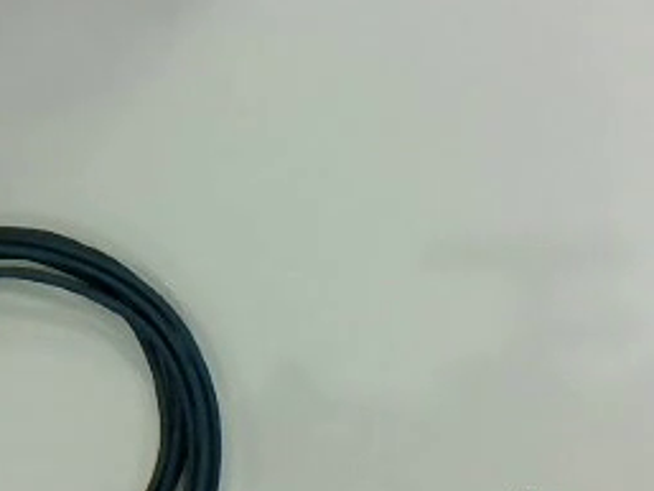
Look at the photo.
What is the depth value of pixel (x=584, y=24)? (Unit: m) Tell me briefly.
0.429 m, roughly.
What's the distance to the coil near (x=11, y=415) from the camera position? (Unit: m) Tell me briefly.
0.332 m from the camera.
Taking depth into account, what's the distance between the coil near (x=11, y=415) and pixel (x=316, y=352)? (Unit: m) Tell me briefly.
Around 0.124 m, point to point.
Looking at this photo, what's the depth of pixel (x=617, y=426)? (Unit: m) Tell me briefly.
About 0.413 m from the camera.
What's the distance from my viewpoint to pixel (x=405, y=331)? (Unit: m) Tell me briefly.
Estimated at 0.384 m.
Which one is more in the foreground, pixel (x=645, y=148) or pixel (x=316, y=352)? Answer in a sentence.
That's pixel (x=316, y=352).
